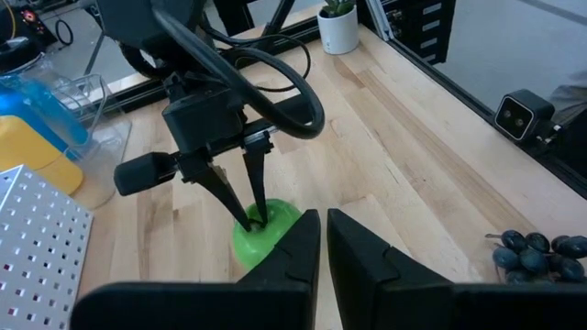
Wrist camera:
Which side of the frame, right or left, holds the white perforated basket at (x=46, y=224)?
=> left
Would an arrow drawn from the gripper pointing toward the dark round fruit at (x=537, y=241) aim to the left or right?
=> right
